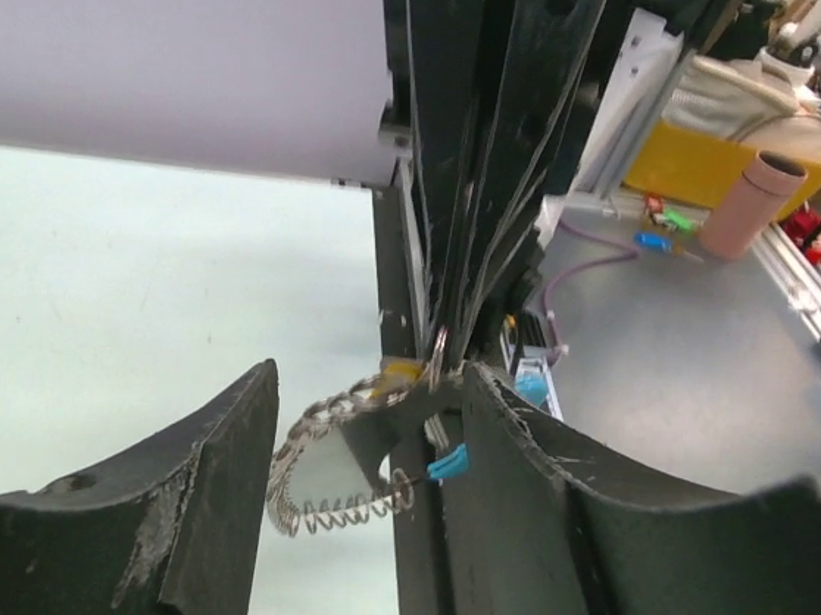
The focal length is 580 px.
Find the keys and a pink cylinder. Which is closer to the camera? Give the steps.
Keys: pixel (399, 427), depth ≈ 20.2 cm
Pink cylinder: pixel (759, 202), depth ≈ 72.3 cm
Depths: 20.2 < 72.3
Closer to the camera: keys
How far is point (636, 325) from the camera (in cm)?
65.6
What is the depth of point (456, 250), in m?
0.18
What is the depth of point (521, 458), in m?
0.09
